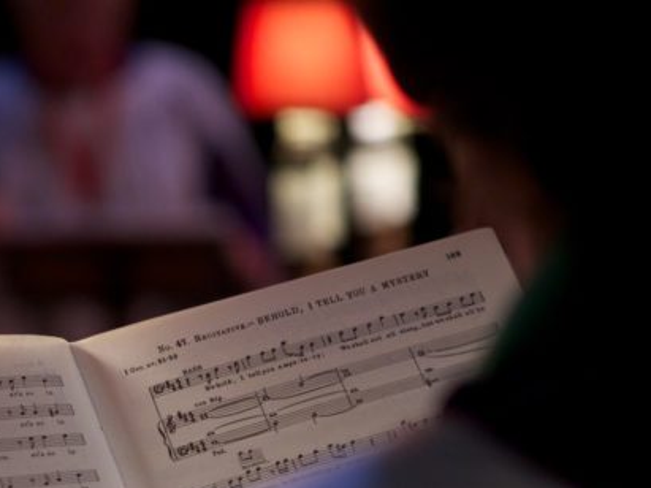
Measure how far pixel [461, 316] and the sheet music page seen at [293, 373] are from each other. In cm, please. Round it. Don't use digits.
eight centimetres
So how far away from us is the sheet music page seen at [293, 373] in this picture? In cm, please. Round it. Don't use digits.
ninety-seven centimetres
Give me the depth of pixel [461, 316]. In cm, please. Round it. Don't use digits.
ninety-nine centimetres
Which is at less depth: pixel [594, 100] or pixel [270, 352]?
pixel [594, 100]
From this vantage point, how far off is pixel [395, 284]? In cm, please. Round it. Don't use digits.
ninety-nine centimetres
